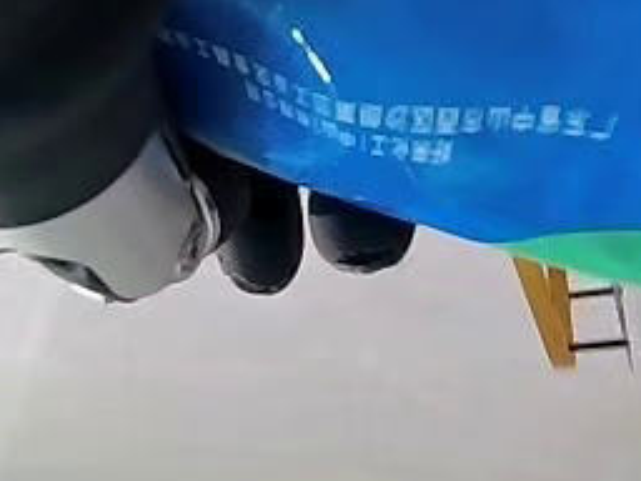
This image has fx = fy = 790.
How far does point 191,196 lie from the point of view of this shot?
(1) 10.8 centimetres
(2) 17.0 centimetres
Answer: 1
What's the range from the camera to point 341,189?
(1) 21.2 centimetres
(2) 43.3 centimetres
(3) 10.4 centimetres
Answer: 3
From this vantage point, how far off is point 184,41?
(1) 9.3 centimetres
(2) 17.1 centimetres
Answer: 1
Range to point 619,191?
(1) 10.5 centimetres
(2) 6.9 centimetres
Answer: 1
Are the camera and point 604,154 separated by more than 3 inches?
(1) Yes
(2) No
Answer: 1
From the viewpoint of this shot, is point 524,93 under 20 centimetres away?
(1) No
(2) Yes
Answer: 2
